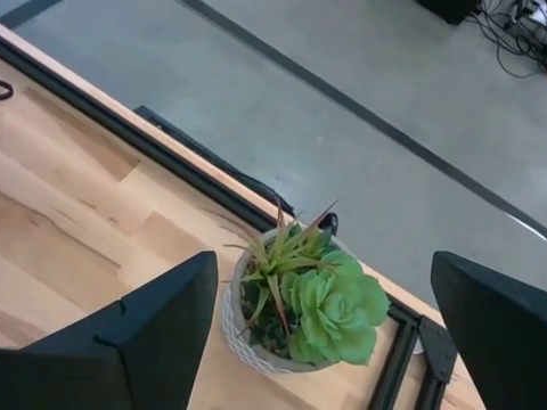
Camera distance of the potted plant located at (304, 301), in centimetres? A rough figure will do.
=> Roughly 30 centimetres.
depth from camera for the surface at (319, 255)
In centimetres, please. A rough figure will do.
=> Roughly 33 centimetres.
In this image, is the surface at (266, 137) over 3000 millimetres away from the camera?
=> No.
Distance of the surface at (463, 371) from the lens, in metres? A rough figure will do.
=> Roughly 0.47 metres.
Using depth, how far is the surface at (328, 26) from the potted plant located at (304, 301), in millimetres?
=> Roughly 2143 millimetres.
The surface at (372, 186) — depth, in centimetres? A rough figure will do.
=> Roughly 172 centimetres.
